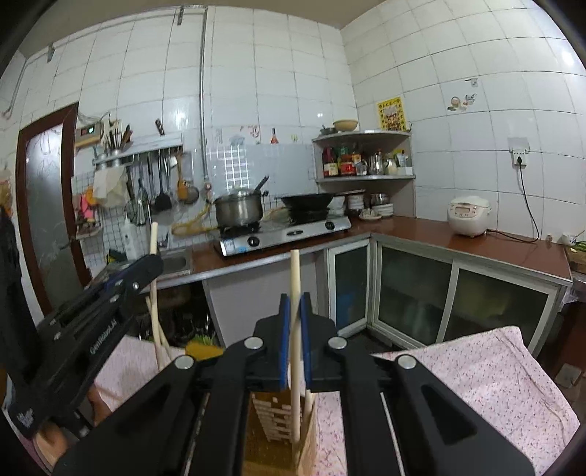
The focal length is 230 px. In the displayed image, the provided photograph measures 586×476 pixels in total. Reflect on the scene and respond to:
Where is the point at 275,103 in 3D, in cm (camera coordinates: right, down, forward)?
(-13.4, -99.3, 142.4)

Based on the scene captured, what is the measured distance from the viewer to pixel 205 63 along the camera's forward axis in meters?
1.114

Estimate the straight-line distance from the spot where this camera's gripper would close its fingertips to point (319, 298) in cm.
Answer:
113.6

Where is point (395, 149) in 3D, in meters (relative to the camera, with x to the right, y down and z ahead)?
(0.771, -0.691, 1.488)

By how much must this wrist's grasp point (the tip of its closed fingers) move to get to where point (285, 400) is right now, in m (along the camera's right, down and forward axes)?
(-0.009, 0.111, 0.040)

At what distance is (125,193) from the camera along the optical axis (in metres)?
1.013

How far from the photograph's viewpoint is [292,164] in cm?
157.3

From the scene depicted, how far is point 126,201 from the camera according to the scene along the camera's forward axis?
1.063 metres

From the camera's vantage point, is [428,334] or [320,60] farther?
[320,60]

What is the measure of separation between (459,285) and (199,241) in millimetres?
1448

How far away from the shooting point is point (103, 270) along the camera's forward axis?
2.978 feet

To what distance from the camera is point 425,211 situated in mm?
1430

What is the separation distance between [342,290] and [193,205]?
101.8cm

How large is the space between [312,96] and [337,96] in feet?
0.911

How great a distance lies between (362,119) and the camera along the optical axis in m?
1.748

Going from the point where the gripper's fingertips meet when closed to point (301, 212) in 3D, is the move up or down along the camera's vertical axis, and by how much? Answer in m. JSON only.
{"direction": "up", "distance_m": 0.195}

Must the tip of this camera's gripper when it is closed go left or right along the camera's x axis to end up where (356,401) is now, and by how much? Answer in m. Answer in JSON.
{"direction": "right", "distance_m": 0.017}

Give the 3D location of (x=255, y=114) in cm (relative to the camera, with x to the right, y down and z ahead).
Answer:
(-26.7, -87.2, 137.4)

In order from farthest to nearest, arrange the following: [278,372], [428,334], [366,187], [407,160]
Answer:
[366,187] > [407,160] > [428,334] > [278,372]

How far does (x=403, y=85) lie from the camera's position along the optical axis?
1.263 m

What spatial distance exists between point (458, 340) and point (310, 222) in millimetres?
916

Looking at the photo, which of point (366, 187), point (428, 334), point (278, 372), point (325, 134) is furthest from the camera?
point (366, 187)

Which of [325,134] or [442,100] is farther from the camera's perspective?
[325,134]

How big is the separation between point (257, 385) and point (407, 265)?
46.60 inches

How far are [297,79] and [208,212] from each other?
1.249 meters

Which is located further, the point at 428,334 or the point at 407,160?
the point at 407,160

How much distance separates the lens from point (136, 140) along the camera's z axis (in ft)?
3.361
